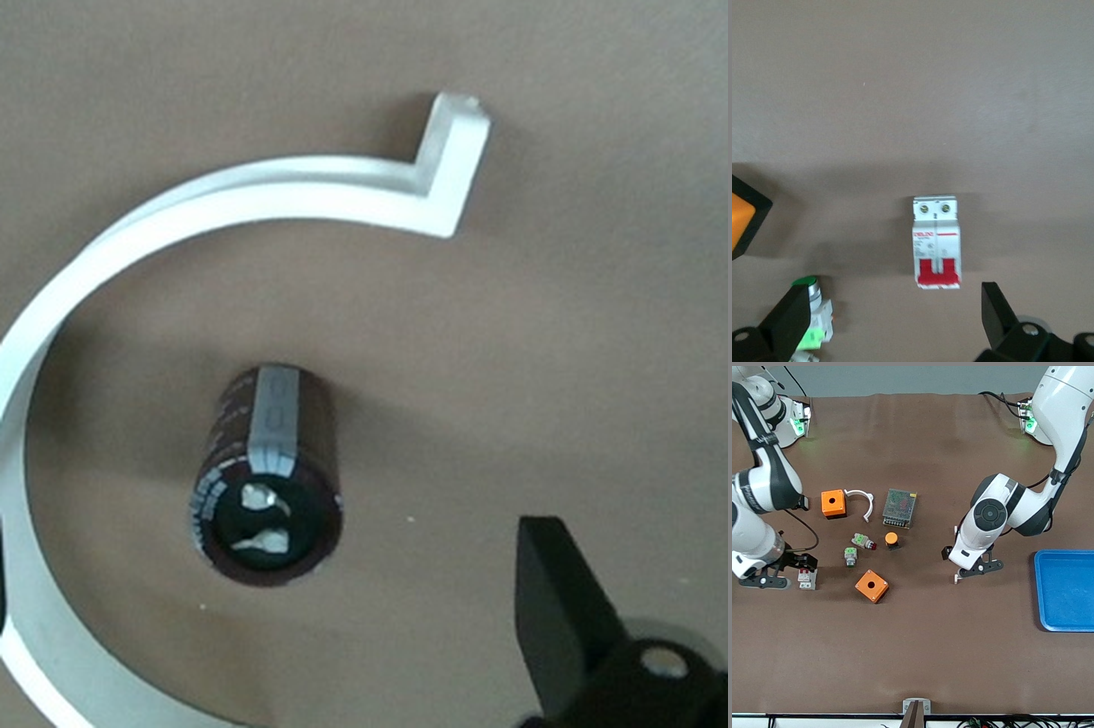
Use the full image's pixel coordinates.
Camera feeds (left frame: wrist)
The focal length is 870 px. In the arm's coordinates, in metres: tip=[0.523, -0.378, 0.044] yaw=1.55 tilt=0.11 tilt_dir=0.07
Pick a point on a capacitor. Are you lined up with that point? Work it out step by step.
Capacitor: pixel (264, 472)
Where the gripper would land: (260, 559)
Offset right in the image ≈ 0.002 m
Offset up in the image ≈ 0.019 m
Image right, in the arm's axes = (cos(yaw), sin(yaw)) = (cos(1.55), sin(1.55)) = (0.021, 1.000)
Image up, in the arm's axes = (-sin(yaw), cos(yaw)) = (-1.000, 0.021)
Move = offset right × image right + offset up × image up = 0.002 × (0.021, 1.000) + 0.019 × (-1.000, 0.021) = (-0.019, 0.002) m
Goal = tip + move = (0.523, -0.378) + (-0.019, 0.002) = (0.504, -0.376) m
Distance to move = √((-0.019)² + 0.002²) = 0.019 m
Lined up (within 0.02 m)? 0.019 < 0.02, so yes
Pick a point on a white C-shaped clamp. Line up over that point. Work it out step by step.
White C-shaped clamp: pixel (126, 250)
Where the gripper would land: (260, 559)
Offset right in the image ≈ -0.025 m
Offset up in the image ≈ 0.057 m
Image right, in the arm's axes = (cos(yaw), sin(yaw)) = (cos(1.55), sin(1.55)) = (0.021, 1.000)
Image up, in the arm's axes = (-sin(yaw), cos(yaw)) = (-1.000, 0.021)
Move = offset right × image right + offset up × image up = -0.025 × (0.021, 1.000) + 0.057 × (-1.000, 0.021) = (-0.058, -0.024) m
Goal = tip + move = (0.523, -0.378) + (-0.058, -0.024) = (0.465, -0.402) m
Distance to move = √((-0.058)² + (-0.024)²) = 0.063 m
Lined up already (within 0.02 m)? 0.063 ≥ 0.02, so no
